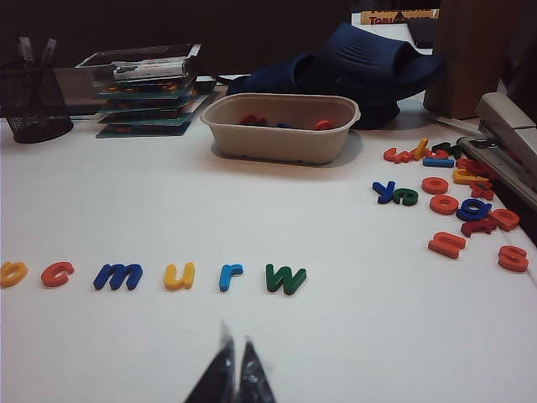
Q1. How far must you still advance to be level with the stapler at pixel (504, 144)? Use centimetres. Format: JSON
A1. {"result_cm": 30.9}

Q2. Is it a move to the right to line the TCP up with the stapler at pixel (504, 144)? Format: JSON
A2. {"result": true}

